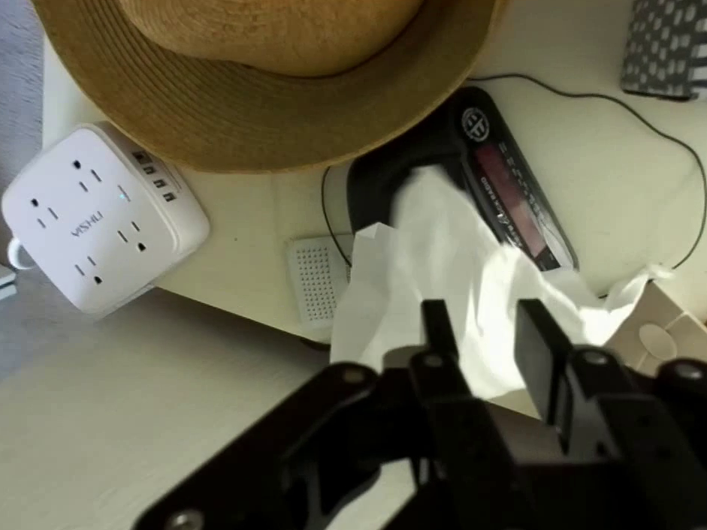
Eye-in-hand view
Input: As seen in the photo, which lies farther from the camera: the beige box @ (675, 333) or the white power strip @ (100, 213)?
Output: The white power strip.
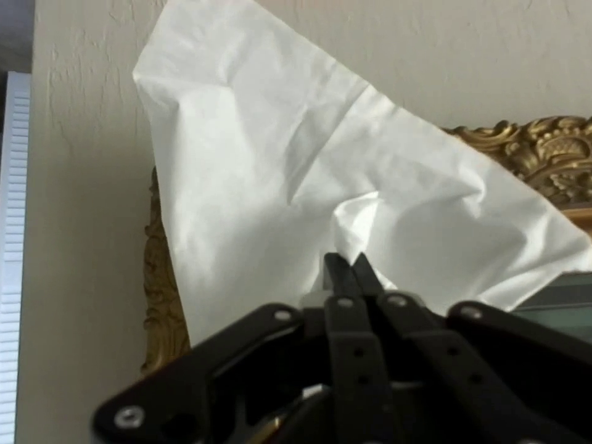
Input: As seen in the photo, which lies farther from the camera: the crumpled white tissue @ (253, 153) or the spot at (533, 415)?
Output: The crumpled white tissue @ (253, 153).
